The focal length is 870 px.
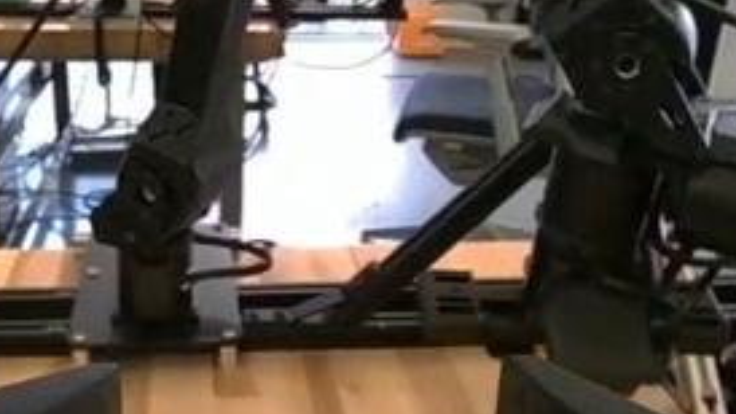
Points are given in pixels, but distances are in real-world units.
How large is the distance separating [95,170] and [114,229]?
2.155 m

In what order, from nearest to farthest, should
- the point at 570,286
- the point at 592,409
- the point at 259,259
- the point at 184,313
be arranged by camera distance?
the point at 592,409 < the point at 570,286 < the point at 184,313 < the point at 259,259

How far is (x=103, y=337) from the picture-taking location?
0.609 meters

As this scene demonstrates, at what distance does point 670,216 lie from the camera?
49.2 cm

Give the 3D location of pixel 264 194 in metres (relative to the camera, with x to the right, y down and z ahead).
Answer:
(-0.333, -0.037, 2.745)

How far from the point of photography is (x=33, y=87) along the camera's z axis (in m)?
2.616

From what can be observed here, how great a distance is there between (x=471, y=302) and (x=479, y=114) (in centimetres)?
162.7

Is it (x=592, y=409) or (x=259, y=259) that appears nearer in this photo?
(x=592, y=409)

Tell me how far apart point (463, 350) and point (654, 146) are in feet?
0.849

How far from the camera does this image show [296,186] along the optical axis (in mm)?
2835

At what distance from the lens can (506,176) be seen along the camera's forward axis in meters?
0.636

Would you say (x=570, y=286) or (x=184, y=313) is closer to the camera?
(x=570, y=286)

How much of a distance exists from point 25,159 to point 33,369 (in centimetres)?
216.8

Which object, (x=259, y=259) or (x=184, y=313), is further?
(x=259, y=259)

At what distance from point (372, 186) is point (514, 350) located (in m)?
2.198

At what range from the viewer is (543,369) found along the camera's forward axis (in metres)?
0.101

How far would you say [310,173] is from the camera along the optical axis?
2946 mm

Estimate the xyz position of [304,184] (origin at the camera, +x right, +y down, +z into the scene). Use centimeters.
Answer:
(-21.5, -7.3, 286.5)

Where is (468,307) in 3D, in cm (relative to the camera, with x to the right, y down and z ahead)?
(7.6, 8.0, 70.4)

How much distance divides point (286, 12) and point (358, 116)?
4.950 feet

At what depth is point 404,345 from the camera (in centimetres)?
67.4

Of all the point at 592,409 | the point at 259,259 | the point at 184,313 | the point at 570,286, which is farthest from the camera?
the point at 259,259

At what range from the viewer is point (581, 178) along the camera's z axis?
495mm
